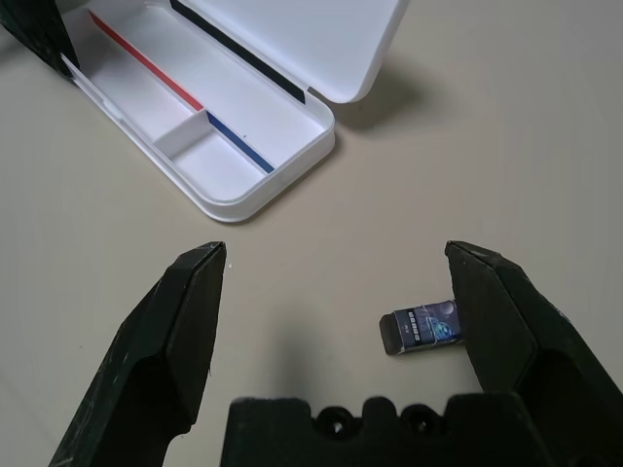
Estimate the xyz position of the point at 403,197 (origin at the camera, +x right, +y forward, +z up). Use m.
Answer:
(0.049, 0.192, 0.018)

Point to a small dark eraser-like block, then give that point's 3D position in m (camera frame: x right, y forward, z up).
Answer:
[421, 331], at (0.047, 0.154, -0.040)

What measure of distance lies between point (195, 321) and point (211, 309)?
0.015 meters

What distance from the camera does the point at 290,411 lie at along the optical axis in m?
0.061

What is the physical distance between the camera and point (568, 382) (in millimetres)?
71

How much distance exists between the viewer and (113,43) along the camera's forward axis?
259mm

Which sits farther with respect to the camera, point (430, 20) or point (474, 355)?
point (430, 20)

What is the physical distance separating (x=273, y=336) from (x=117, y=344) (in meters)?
0.092

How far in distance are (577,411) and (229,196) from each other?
0.165 metres

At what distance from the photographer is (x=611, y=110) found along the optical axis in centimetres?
20.8

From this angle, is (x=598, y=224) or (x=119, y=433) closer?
(x=119, y=433)

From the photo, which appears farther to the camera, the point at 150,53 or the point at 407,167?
the point at 150,53

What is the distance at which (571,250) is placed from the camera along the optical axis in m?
0.173

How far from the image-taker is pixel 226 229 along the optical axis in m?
0.188

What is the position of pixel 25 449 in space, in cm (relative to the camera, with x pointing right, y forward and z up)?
(-10.9, 14.9, -8.5)

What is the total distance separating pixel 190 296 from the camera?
92 mm

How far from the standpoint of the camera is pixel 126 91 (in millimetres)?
236

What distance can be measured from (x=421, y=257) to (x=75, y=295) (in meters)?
0.161
